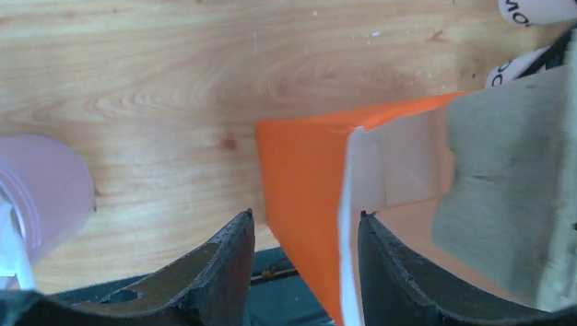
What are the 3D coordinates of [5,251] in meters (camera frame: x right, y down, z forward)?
(-0.154, 0.049, 0.222)

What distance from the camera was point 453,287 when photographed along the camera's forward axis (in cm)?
7.8

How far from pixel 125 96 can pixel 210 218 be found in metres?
0.142

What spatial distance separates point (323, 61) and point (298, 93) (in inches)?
1.75

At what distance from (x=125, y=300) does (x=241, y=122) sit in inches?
13.52

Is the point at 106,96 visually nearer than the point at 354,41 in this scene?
Yes

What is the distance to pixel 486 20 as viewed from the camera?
1.508 ft

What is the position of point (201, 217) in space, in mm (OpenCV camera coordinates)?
(-87, 56, 406)

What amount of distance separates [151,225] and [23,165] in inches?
5.86

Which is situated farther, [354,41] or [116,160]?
[354,41]

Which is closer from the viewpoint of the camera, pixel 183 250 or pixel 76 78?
pixel 76 78

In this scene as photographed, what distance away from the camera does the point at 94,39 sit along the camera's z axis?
1.227 feet

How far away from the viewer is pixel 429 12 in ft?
1.456

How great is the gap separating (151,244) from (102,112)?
0.439 ft

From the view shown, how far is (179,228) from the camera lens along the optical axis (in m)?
0.402

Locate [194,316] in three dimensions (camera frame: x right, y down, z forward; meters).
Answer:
(-0.016, 0.026, 0.067)

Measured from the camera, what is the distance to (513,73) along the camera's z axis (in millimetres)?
421

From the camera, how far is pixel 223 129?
40.4 cm

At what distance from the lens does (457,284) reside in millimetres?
81

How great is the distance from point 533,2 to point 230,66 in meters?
0.326

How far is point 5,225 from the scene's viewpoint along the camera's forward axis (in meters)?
0.227
